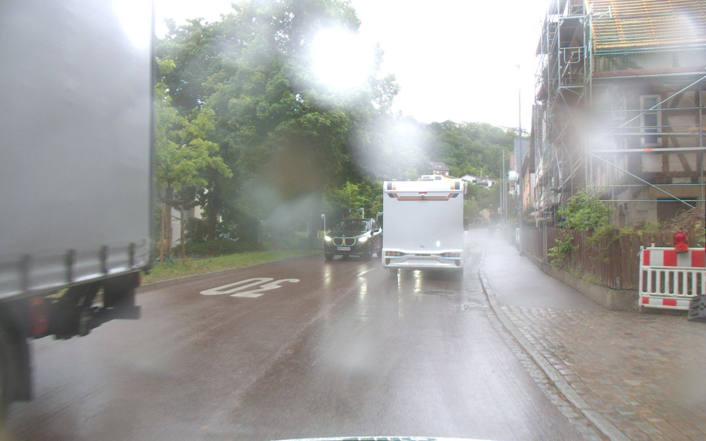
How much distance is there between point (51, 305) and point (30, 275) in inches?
15.2

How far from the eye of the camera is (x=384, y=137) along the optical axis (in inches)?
1241

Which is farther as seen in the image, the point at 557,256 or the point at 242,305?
the point at 557,256

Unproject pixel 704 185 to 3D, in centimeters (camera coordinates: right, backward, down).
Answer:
(979, -1682, -86)

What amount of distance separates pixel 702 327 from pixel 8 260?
899cm

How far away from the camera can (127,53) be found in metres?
5.33

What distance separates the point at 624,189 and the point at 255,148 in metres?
13.8

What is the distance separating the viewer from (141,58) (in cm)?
553

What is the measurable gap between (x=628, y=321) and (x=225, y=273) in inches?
427

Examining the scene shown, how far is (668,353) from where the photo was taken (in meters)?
7.02

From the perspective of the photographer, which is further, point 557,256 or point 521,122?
point 521,122

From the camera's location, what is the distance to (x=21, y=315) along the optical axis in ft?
12.9

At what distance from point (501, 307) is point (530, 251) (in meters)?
14.6

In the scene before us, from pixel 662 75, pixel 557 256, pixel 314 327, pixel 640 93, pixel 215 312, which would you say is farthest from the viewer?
pixel 640 93

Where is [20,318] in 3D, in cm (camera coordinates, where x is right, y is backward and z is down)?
(-221, -388, 63)

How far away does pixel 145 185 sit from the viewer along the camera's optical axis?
582 centimetres

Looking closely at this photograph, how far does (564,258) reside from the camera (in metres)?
14.4

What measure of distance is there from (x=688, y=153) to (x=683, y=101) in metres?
1.49

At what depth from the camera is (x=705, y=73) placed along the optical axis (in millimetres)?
16457

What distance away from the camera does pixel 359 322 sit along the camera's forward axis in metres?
9.30

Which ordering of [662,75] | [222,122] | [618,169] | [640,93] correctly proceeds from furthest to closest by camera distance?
1. [222,122]
2. [618,169]
3. [640,93]
4. [662,75]

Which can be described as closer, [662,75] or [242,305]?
[242,305]

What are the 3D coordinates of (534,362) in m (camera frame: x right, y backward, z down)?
(1.97, -6.65, 1.56)
